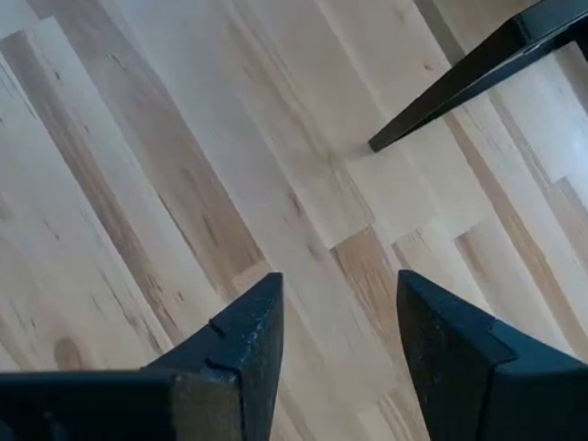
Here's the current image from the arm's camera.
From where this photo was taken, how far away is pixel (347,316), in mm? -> Roughly 301 mm.
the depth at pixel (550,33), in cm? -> Roughly 13.3 cm.
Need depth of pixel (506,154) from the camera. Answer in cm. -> Roughly 31.9 cm.
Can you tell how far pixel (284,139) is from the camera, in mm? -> Roughly 302 mm.
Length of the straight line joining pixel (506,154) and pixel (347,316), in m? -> Roughly 0.185 m.
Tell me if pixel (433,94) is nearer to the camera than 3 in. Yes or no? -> No.
